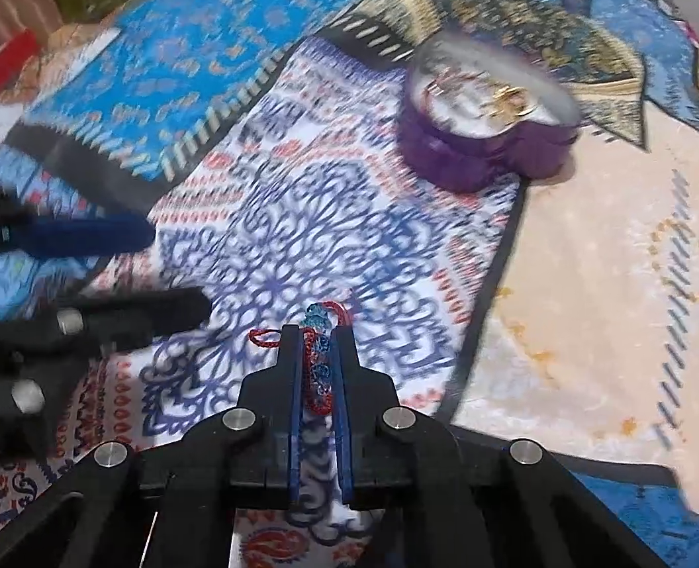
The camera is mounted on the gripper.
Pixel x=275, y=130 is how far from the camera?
approx. 21.9 cm
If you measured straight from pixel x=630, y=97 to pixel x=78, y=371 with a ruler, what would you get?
approx. 36.1 cm
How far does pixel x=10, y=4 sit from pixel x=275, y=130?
approx. 184.7 cm
